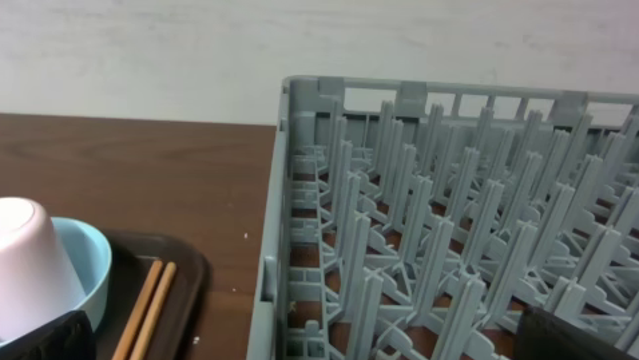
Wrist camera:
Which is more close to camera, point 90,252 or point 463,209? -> point 90,252
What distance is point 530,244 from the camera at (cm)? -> 28.5 cm
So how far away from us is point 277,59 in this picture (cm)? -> 57.2 cm
